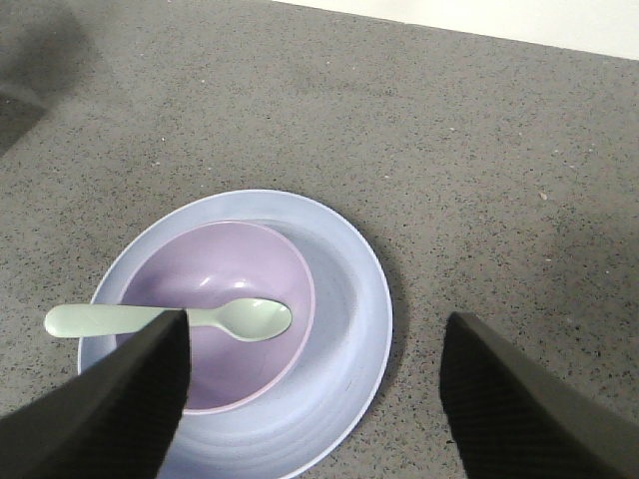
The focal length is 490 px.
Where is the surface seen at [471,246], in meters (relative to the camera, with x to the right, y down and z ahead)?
(0.122, 0.020, 0.399)

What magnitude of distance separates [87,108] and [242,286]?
0.315 metres

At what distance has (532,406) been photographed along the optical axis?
7.8cm

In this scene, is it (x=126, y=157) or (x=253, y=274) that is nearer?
(x=253, y=274)

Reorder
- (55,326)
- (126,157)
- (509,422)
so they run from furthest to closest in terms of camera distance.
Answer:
1. (126,157)
2. (55,326)
3. (509,422)

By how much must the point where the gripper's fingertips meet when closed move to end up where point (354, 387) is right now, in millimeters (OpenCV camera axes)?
(23, 82, 212)

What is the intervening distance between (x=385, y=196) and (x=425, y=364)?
15.1 centimetres

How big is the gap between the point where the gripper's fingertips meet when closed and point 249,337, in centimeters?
24.2

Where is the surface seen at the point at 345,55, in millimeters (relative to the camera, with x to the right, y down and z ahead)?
(29, -184, 549)

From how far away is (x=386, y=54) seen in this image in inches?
21.33

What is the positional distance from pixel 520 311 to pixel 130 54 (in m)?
0.517

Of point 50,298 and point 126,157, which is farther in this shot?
point 126,157

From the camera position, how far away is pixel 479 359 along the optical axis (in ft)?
0.319

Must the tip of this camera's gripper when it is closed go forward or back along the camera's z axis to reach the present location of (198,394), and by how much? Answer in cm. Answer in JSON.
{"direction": "forward", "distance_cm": 20.7}

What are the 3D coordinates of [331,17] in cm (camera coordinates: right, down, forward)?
(1.4, -24.3, 59.0)

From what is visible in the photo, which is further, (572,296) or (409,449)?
(572,296)

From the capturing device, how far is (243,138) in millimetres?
495

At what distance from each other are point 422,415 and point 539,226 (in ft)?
0.593

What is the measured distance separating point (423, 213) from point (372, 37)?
0.246 metres

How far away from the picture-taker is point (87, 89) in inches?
22.56

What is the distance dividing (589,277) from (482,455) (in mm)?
325

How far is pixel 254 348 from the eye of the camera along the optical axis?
359 millimetres

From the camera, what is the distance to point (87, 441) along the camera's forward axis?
68 millimetres

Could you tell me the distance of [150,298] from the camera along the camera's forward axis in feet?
1.175

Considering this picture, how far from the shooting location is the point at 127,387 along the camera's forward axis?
0.083m

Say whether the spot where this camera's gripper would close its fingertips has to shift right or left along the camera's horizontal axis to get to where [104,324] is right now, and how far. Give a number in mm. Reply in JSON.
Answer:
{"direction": "left", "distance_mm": 136}

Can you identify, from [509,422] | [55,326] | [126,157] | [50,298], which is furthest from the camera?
[126,157]
